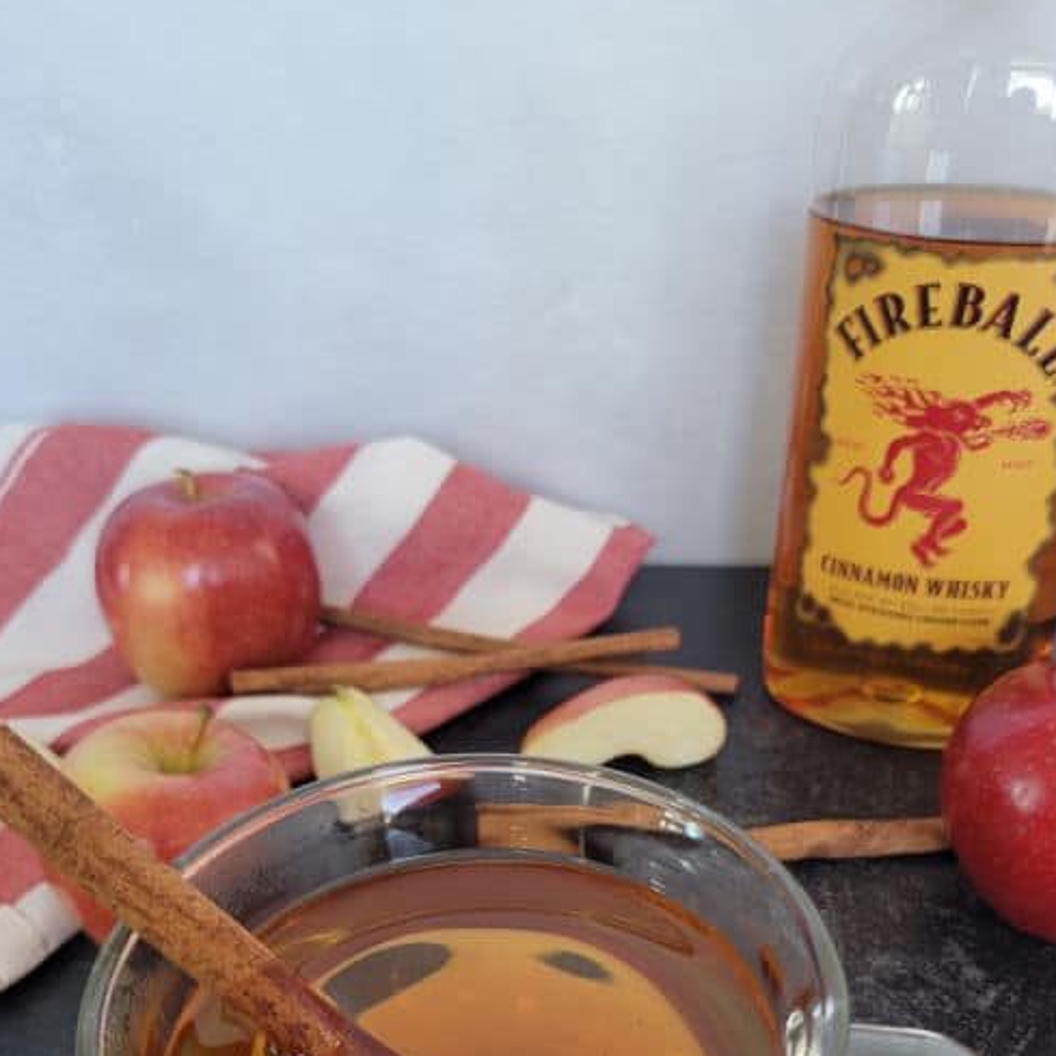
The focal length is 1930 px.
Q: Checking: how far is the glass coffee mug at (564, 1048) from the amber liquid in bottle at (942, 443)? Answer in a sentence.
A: I get 0.182 m.
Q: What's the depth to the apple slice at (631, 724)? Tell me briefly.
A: Somewhere near 0.452 m.
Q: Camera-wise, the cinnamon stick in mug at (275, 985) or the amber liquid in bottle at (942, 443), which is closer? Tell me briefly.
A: Looks like the cinnamon stick in mug.
